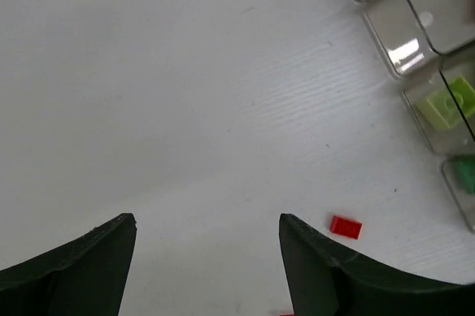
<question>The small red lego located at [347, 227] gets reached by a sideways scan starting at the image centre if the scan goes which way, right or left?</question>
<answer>Right.</answer>
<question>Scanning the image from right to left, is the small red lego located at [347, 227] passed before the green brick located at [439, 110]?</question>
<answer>No.</answer>
